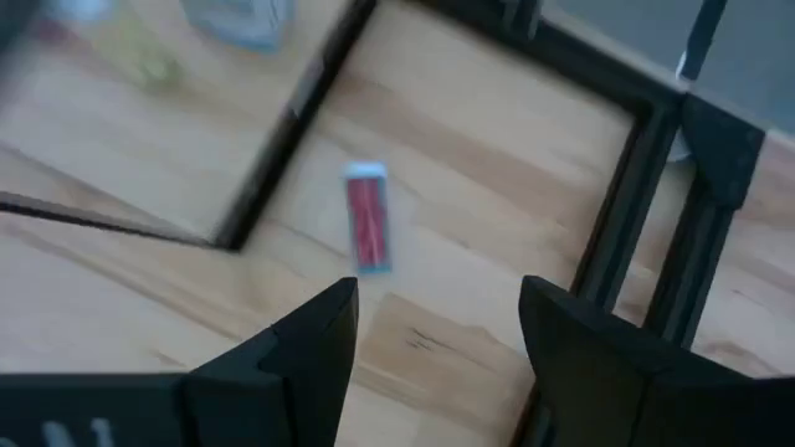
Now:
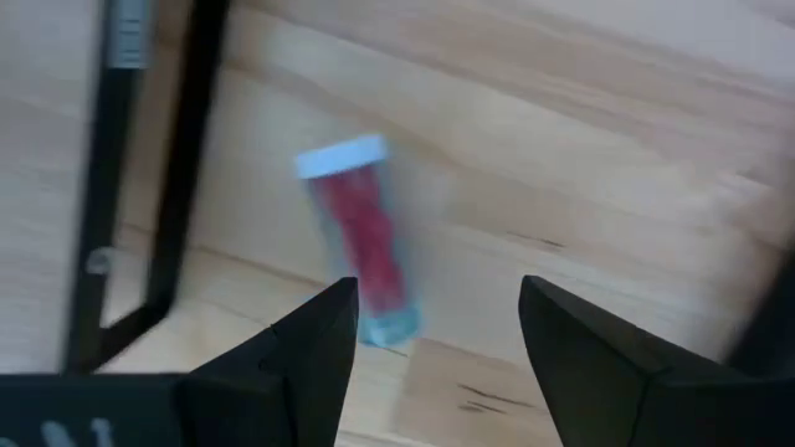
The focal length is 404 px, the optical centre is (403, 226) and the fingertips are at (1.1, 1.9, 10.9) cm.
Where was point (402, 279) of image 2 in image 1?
[386, 250]
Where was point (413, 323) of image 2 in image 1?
[388, 276]
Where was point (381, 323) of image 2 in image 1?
[372, 269]
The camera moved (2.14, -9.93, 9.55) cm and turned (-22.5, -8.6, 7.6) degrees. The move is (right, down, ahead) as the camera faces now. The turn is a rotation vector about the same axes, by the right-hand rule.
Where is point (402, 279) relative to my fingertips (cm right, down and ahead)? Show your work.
Match in image 1: (386, 250)
Lens distortion: small
With the camera's turn undone = (386, 250) rotated by (22.5, 8.6, -7.6) degrees = (441, 84)
Disparity in y = 84 - 279 = -195 px
Pixels from centre = 84 - 226 = -142 px
Depth = (focal length · move down - pixels from centre · move ahead) / disparity = (404 · (-9.93) - (-142) · 9.55) / (-195) = (-4011.72 - (-1356.1)) / (-195) = -2655.62 / (-195) = 13.6 cm
Right of the camera = (x - centre x) · depth / focal length = (402 - 403) · 13.6 / 404 = 0.0 cm
Down from the camera = (y - centre y) · depth / focal length = (279 - 226) · 13.6 / 404 = 1.8 cm
From the fingertips = (right, down, depth) - fingertips = (0.0, 1.8, 13.6) - (1.1, 1.9, 10.9) = (-1.1, -0.1, 2.7) cm
Between the fingers? no
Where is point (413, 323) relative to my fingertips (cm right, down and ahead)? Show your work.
Match in image 1: (388, 276)
Lens distortion: small
With the camera's turn undone = (388, 276) rotated by (22.5, 8.6, -7.6) degrees = (446, 112)
Disparity in y = 112 - 323 = -211 px
Pixels from centre = 112 - 226 = -114 px
Depth = (focal length · move down - pixels from centre · move ahead) / disparity = (404 · (-9.93) - (-114) · 9.55) / (-211) = (-4011.72 - (-1088.7)) / (-211) = -2923.02 / (-211) = 13.9 cm
Right of the camera = (x - centre x) · depth / focal length = (413 - 403) · 13.9 / 404 = 0.3 cm
Down from the camera = (y - centre y) · depth / focal length = (323 - 226) · 13.9 / 404 = 3.3 cm
From the fingertips = (right, down, depth) - fingertips = (0.3, 3.3, 13.9) - (1.1, 1.9, 10.9) = (-0.8, 1.4, 3.0) cm
Between the fingers? no
